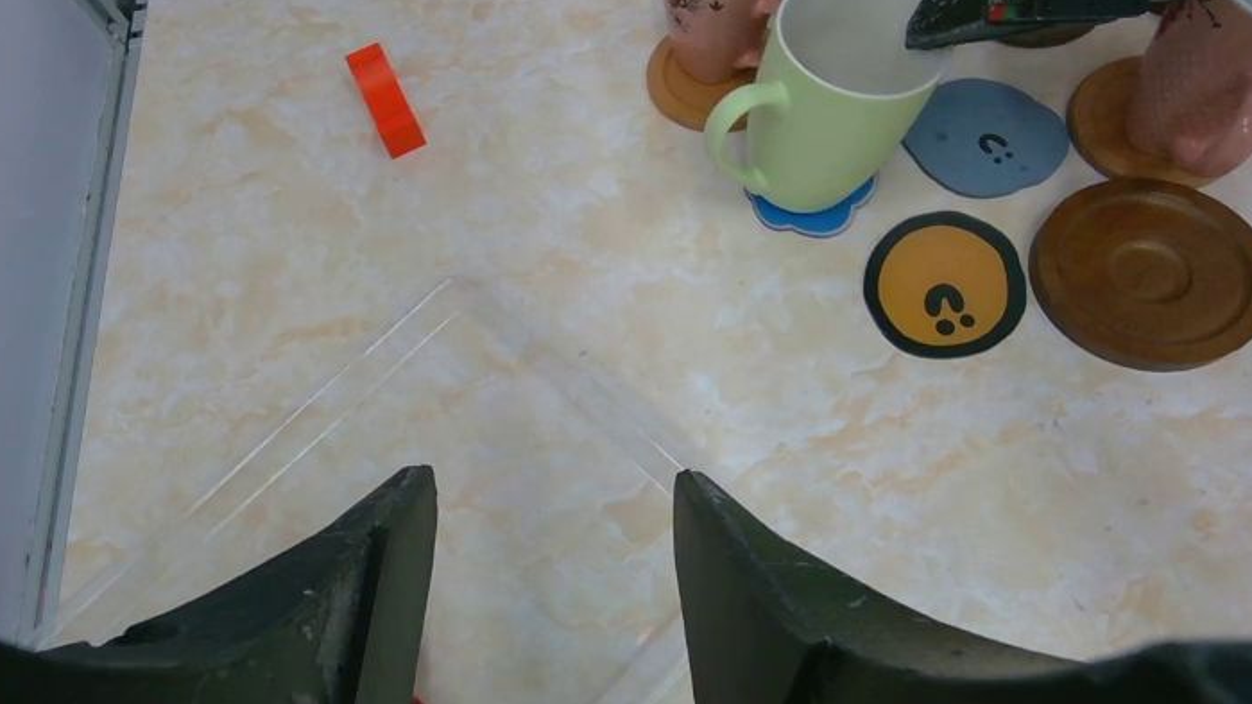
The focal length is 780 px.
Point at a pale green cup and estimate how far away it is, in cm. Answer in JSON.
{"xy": [839, 94], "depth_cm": 34.4}
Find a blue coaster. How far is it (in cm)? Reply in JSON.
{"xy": [986, 140], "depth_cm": 44.6}
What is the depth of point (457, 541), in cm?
40.5
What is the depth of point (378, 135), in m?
0.513
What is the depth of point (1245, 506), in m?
0.358
